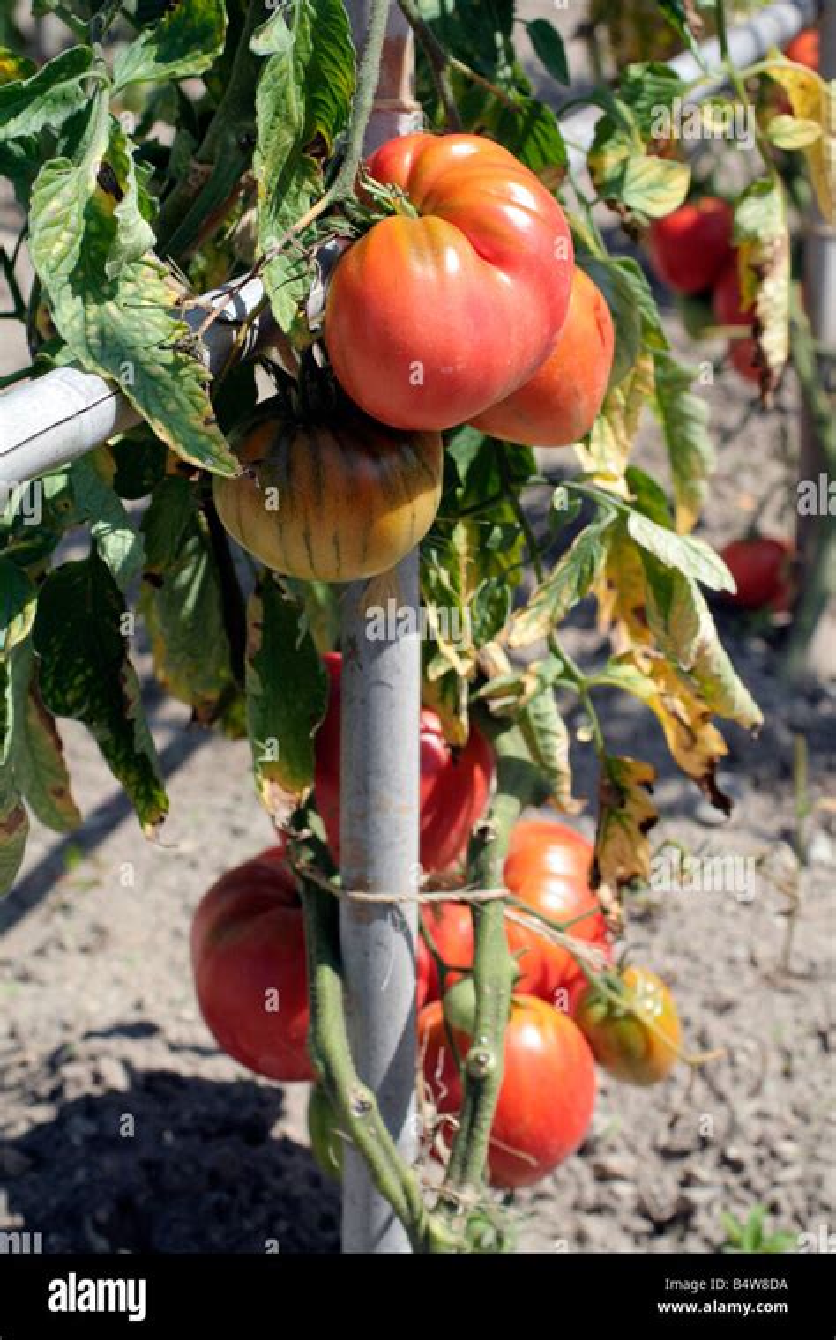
1. Guess how far the yellowing leaf at <766, 272> is from the lens.
The scene depth at the yellowing leaf at <766, 272> is 1174 mm.
2. In this picture, how far from the camera is the ripe red tomato at <448, 286>?
From the lens, the ripe red tomato at <448, 286> is about 843 mm away.
3. I'm wondering how far the unripe green striped tomato at <332, 496> is from the ripe red tomato at <448, 286>.
The Euclidean distance from the ripe red tomato at <448, 286> to the unripe green striped tomato at <332, 496> measures 89 mm.
